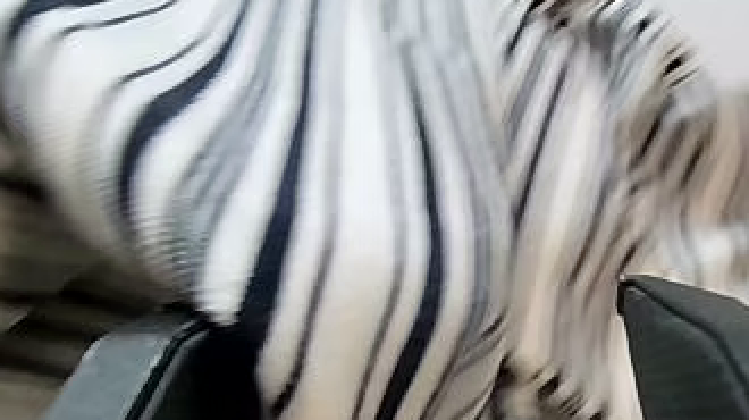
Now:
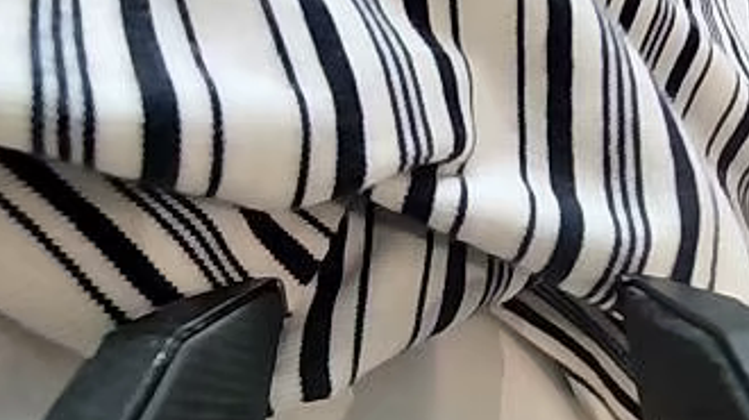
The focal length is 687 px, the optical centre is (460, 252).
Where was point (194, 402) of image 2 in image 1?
on the gripper
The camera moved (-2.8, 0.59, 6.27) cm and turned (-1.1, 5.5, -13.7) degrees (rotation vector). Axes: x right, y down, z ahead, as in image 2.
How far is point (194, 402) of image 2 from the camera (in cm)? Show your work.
Match in image 1: it moves with the camera, so can't triangulate
Estimated depth ≈ 7.1 cm
